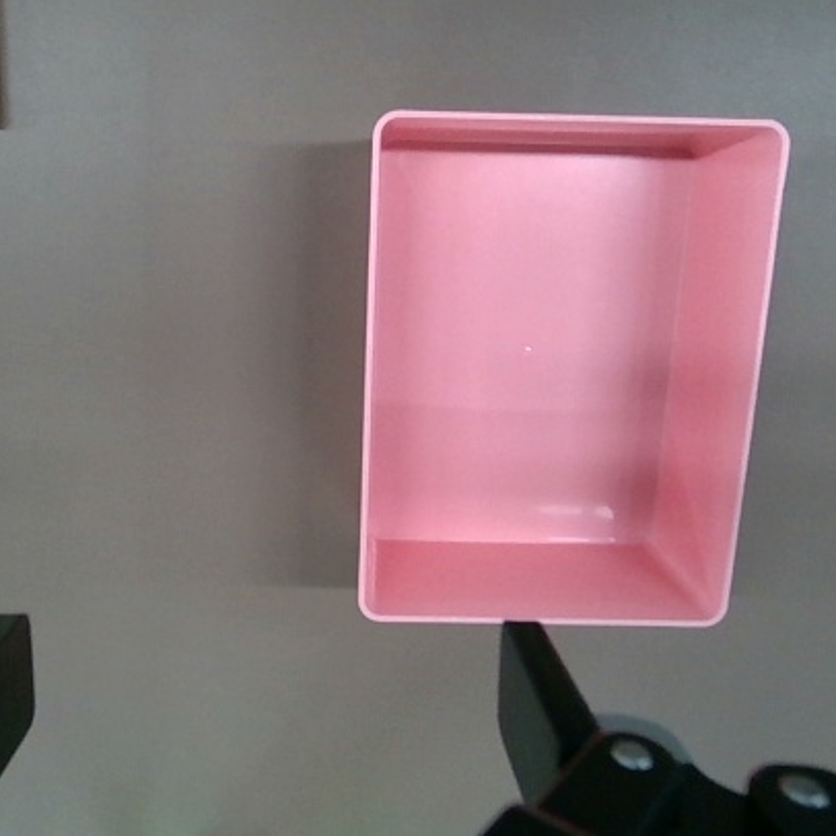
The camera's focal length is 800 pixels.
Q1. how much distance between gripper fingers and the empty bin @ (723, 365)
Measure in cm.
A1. roughly 44.2 cm

